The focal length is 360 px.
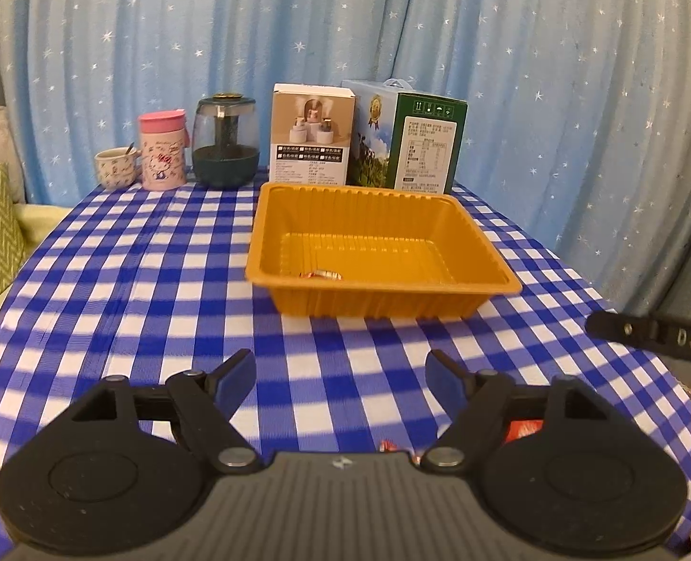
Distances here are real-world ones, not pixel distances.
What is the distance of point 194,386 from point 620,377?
0.44 metres

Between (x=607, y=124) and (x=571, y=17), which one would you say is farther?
(x=607, y=124)

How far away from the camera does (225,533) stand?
4.1cm

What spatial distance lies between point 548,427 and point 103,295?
412mm

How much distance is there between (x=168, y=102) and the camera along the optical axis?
2.501 ft

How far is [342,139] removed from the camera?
21.92 inches

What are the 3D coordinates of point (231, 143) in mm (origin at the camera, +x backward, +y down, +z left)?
(-562, -237, 198)

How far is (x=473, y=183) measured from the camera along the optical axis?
2.959ft

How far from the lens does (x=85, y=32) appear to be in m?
0.60

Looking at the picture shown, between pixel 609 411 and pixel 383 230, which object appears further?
pixel 383 230

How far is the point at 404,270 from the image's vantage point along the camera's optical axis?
1.454 feet

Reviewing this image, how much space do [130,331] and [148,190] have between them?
14.87 inches

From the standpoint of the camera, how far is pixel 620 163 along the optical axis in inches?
30.61

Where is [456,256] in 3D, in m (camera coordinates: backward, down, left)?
(-0.447, -0.030, -0.144)

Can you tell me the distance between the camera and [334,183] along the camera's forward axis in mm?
599

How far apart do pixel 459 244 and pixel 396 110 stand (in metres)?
0.21

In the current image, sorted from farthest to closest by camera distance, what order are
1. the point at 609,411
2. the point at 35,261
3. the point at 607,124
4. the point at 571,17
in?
the point at 607,124, the point at 571,17, the point at 35,261, the point at 609,411
